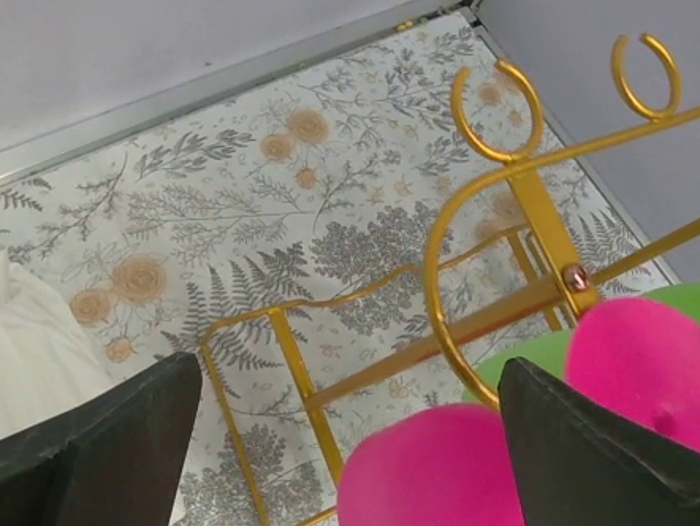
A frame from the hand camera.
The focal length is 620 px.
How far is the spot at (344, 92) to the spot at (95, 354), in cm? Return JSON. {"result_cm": 34.0}
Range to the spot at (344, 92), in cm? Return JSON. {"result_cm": 61.5}
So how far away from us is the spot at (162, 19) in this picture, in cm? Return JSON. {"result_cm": 48.6}
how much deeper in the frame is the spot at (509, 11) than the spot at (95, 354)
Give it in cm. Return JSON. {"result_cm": 29.9}
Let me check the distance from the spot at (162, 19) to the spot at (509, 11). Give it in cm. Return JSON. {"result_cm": 44.0}
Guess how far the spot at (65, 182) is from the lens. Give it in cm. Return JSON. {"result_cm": 49.1}
